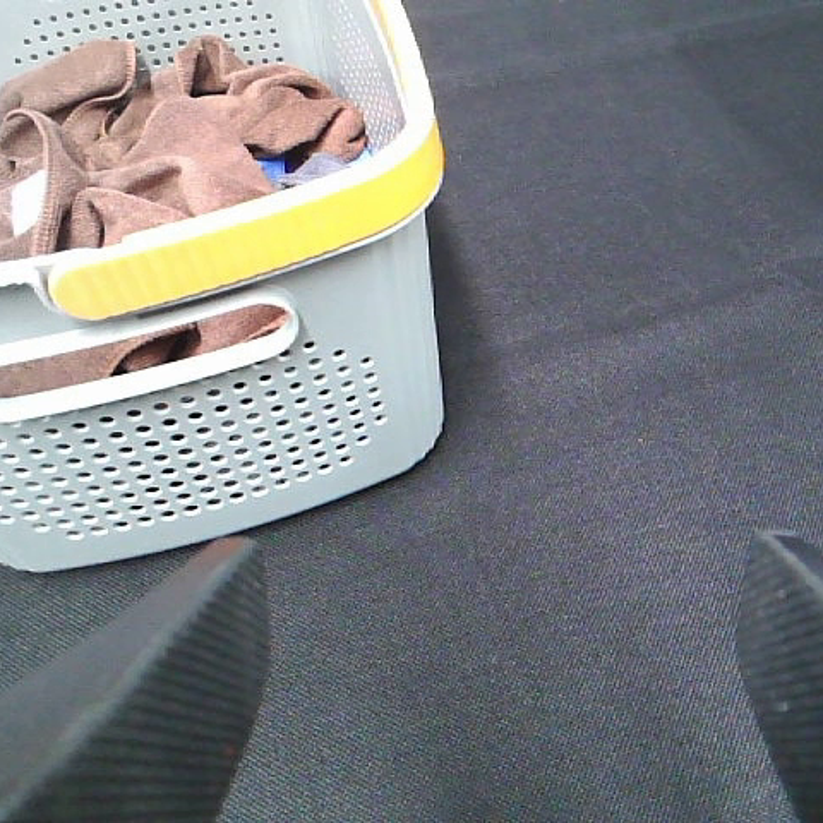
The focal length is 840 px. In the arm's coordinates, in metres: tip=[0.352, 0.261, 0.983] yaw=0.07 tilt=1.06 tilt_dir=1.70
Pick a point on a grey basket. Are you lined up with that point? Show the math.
Grey basket: at (215, 448)
Where the gripper would land if lowered straight down: below the image
Offset right in the image: about -0.132 m
Offset up in the image: about 0.150 m
Image right, in the arm's axes = (cos(yaw), sin(yaw)) = (cos(0.07), sin(0.07)) = (0.998, 0.070)
Image up, in the arm's axes = (-sin(yaw), cos(yaw)) = (-0.070, 0.998)
Move = offset right * image right + offset up * image up = -0.132 * (0.998, 0.070) + 0.150 * (-0.070, 0.998) = (-0.142, 0.140) m
Goal = tip + move = (0.352, 0.261) + (-0.142, 0.140) = (0.210, 0.401) m
Distance to move = sqrt((-0.142)^2 + 0.140^2) = 0.199 m
Lined up (within 0.02 m)? 0.199 >= 0.02, so no
